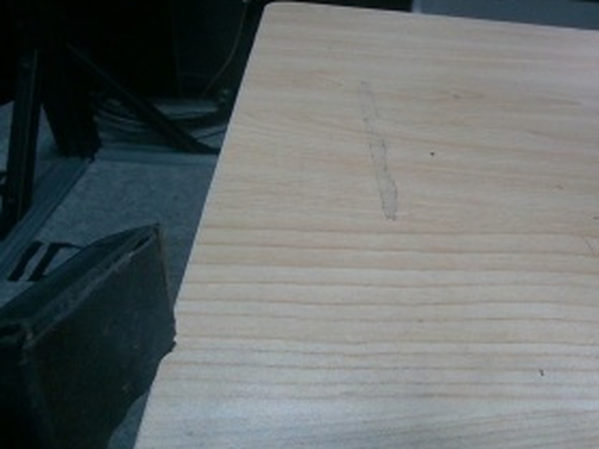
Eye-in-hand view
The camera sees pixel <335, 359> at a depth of 191 millimetres.
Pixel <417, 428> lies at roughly 169 millimetres from the camera.
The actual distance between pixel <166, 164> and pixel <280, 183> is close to 1088 millimetres.
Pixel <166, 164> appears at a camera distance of 1296 millimetres.
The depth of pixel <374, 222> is 250 millimetres.
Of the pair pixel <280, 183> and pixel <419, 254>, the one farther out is pixel <280, 183>.
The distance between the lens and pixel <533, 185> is 275 millimetres.
